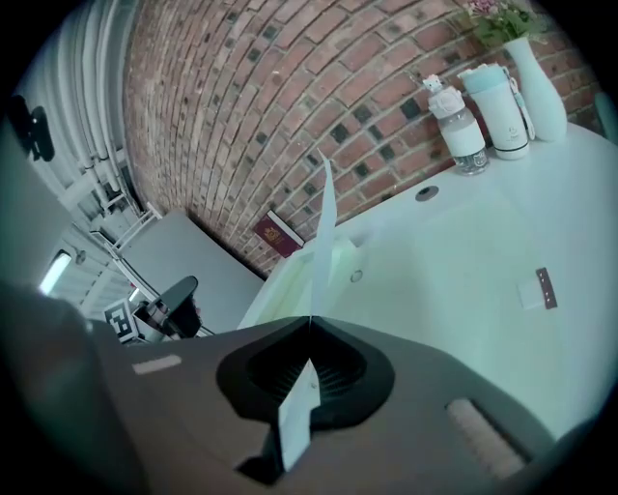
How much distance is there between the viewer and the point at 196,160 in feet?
1.725

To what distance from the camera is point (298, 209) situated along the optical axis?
1.809ft

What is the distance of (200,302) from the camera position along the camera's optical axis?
2.313ft

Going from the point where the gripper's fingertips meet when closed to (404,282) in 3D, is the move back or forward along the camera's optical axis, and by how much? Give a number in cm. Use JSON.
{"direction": "forward", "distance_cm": 8.9}

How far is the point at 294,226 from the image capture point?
62.9cm

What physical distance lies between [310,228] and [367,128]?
0.407m

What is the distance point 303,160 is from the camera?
1.345 ft

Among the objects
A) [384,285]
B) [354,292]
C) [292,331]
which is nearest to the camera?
[292,331]

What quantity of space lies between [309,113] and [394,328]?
48.8cm

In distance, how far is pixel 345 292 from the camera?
273 millimetres

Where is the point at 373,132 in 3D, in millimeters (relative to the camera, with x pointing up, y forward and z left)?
(276, 293, -150)

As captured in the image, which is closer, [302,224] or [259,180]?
[259,180]

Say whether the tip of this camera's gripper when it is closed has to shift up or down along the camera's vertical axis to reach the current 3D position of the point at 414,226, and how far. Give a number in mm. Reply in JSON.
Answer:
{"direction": "up", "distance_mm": 88}

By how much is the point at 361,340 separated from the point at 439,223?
0.254 metres

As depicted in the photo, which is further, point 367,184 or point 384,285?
point 367,184

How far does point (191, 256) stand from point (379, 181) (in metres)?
1.045

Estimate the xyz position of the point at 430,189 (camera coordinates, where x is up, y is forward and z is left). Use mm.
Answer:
(129, 271, -272)

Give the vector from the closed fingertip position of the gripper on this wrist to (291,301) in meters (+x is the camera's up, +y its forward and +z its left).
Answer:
(-0.111, 0.301, 0.054)

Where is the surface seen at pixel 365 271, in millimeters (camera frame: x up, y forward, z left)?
(-51, 273, -104)

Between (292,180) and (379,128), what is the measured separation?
12.14 inches

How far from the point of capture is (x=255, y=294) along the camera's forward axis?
0.958 meters

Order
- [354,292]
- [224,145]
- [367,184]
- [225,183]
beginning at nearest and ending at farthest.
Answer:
[354,292] → [367,184] → [224,145] → [225,183]

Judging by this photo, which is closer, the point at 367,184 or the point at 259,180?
the point at 367,184

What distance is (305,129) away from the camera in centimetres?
34.0

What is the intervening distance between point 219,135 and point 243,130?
12.5cm

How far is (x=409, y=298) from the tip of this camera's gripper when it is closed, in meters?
0.159

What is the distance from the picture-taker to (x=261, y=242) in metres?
0.809
